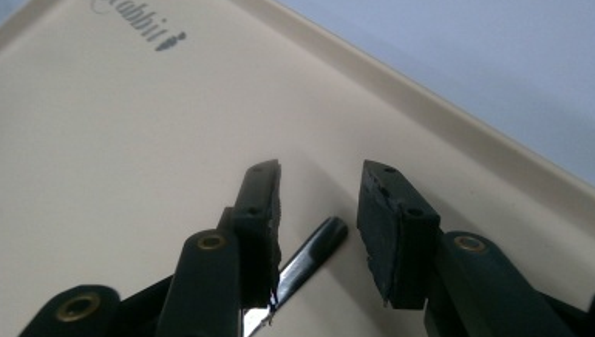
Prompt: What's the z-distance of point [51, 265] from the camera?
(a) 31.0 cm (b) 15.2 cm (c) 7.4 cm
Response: (b) 15.2 cm

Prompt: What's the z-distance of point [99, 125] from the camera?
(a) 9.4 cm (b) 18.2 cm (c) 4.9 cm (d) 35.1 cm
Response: (b) 18.2 cm

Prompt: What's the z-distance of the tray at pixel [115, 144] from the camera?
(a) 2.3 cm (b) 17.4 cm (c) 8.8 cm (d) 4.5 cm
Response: (b) 17.4 cm

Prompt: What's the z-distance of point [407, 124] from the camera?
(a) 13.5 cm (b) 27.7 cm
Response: (a) 13.5 cm

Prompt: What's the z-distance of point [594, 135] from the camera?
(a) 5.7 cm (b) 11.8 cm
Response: (b) 11.8 cm

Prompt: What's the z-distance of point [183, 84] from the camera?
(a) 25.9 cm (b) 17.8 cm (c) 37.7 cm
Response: (b) 17.8 cm

